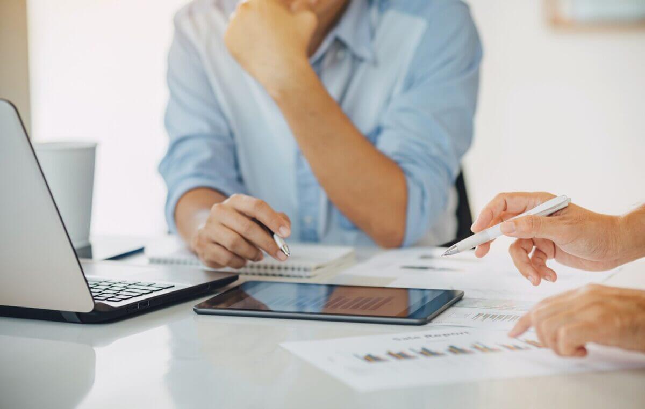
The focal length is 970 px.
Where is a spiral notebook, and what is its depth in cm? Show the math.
Location: (268, 267)
Edges: (144, 253), (353, 261)
Apparent size = √((353 - 144)² + (261 - 253)²) = 209 px
Actual size ≈ 23.2 cm
Depth = focal length × actual size / apparent size = 970 × 23.2 / 209 = 107.7 cm
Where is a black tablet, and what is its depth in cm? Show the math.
Location: (331, 302)
Edges: (197, 305), (458, 299)
Apparent size = √((458 - 197)² + (305 - 299)²) = 261 px
Actual size ≈ 23.6 cm
Depth = focal length × actual size / apparent size = 970 × 23.6 / 261 = 87.7 cm
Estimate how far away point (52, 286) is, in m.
0.84
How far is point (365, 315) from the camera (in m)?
0.83
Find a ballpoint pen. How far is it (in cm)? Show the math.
Location: (497, 227)
Edges: (442, 254), (568, 197)
Apparent size = √((568 - 442)² + (254 - 197)²) = 138 px
Actual size ≈ 12.5 cm
Depth = focal length × actual size / apparent size = 970 × 12.5 / 138 = 87.9 cm
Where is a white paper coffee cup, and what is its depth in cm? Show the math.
Location: (71, 183)
Edges: (62, 141), (84, 246)
Apparent size = √((84 - 62)² + (246 - 141)²) = 107 px
Actual size ≈ 12.3 cm
Depth = focal length × actual size / apparent size = 970 × 12.3 / 107 = 111.5 cm
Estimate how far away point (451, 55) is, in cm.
130.5
